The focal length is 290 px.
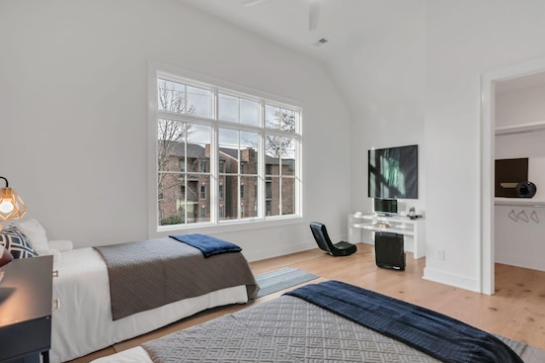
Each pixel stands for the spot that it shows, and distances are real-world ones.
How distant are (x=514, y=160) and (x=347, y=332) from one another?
4.51 m

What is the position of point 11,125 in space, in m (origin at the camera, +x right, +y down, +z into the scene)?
(-2.58, -0.56, 2.90)

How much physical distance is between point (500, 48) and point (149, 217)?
4.51 meters

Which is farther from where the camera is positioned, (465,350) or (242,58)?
(242,58)

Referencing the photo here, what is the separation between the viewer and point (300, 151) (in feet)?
17.9

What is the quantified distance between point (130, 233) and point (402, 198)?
4.42 metres

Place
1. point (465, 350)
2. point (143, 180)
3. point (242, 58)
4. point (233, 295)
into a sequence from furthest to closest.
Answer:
point (242, 58)
point (143, 180)
point (233, 295)
point (465, 350)

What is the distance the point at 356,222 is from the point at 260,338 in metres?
4.92

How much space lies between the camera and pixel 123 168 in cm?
353

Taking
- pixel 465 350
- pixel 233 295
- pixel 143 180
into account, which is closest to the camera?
pixel 465 350

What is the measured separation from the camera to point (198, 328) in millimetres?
1406

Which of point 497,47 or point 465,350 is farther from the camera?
point 497,47

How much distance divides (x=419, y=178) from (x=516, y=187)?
1.30m

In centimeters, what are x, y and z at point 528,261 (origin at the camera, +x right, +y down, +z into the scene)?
(368, 115, 426)

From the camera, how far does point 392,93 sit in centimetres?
529

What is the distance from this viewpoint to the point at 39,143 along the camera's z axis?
303 centimetres

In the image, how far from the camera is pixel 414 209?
506 cm

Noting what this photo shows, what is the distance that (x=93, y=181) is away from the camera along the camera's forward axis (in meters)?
3.32

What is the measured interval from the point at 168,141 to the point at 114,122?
729mm

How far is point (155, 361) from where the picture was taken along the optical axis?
3.69ft

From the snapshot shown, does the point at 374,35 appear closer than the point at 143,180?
No

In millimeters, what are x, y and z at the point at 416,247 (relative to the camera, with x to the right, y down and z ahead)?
(2326, 1073, 4790)

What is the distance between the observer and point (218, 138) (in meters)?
4.47
